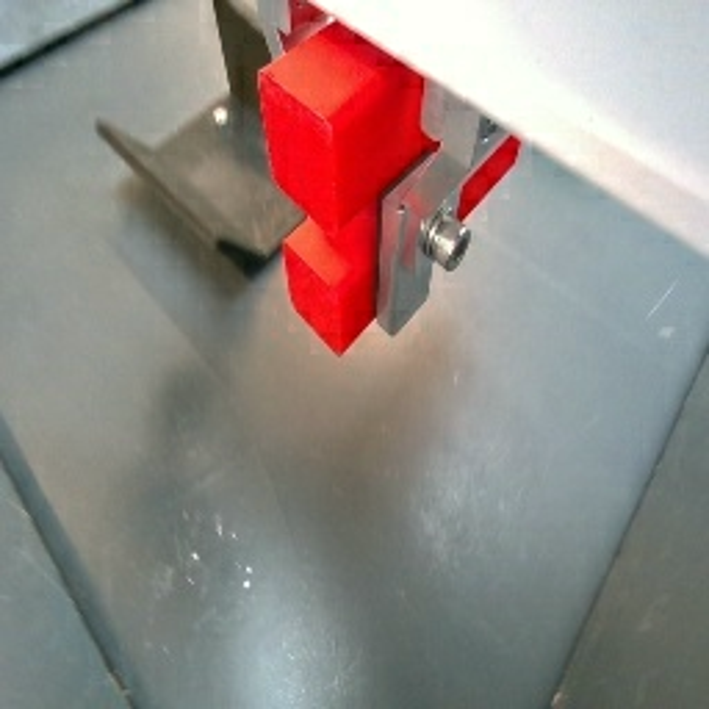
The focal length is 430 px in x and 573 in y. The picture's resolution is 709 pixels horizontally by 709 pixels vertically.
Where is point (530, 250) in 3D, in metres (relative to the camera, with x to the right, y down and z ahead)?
(0.110, -0.047, 0.257)

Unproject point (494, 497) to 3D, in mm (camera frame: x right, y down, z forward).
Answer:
(66, 48, 193)

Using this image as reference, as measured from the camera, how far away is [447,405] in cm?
21.4

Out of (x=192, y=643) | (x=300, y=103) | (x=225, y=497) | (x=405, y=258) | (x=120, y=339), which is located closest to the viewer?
(x=300, y=103)

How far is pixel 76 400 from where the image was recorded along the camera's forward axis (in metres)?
0.222

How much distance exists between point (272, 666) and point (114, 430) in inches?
4.59

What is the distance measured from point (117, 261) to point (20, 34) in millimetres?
227

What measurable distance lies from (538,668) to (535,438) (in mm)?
75

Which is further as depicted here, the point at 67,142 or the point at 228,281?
the point at 67,142

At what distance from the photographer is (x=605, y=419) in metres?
0.208

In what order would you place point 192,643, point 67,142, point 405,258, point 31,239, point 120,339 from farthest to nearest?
1. point 67,142
2. point 31,239
3. point 120,339
4. point 192,643
5. point 405,258

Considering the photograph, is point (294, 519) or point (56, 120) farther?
point (56, 120)

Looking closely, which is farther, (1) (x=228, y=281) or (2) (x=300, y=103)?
(1) (x=228, y=281)

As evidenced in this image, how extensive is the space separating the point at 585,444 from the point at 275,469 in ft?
0.480

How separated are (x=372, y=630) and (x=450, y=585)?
35 millimetres

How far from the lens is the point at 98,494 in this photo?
200mm

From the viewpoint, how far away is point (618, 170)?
61 millimetres

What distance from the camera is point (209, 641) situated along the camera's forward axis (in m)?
0.172

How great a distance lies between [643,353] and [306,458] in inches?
7.05

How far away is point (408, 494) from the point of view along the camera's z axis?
19.5cm

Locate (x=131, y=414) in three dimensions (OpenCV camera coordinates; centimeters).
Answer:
(-10.9, 2.3, 21.8)

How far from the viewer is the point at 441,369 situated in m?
0.223

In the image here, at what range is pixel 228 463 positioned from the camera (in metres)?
0.204
